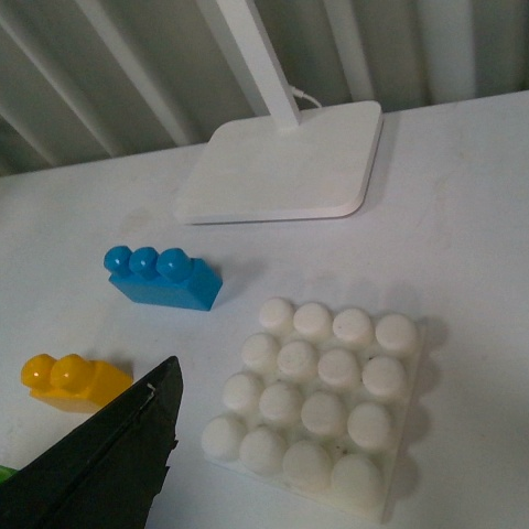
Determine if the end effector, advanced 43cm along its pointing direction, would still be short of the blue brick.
no
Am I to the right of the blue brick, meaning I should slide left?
yes
